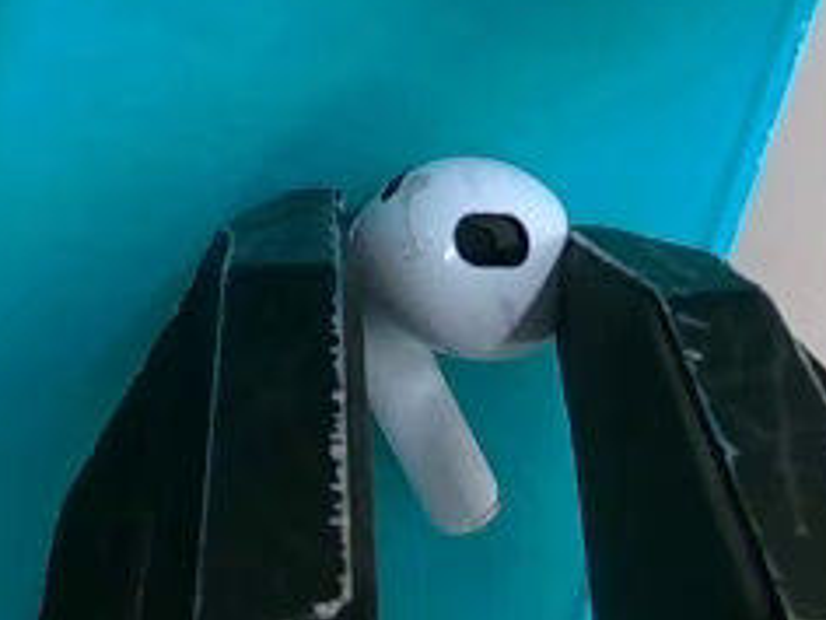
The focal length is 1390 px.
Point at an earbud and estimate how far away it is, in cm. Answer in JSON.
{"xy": [456, 253], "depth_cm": 9.6}
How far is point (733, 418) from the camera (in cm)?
7.1
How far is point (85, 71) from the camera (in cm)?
10.6
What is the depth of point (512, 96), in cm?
11.3
